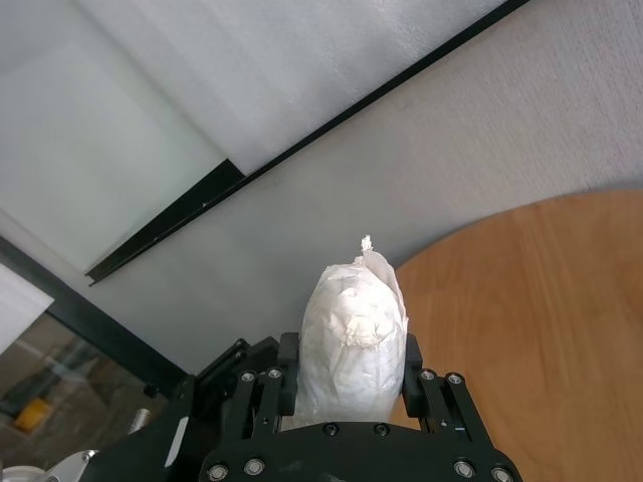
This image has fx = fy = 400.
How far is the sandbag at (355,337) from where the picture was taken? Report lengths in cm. 13.7 cm
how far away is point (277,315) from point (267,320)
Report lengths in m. 0.073 m
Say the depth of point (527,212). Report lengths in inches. 20.6 in
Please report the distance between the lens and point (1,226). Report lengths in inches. 64.2 in
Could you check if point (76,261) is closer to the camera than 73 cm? nope
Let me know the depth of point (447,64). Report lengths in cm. 44.9 cm
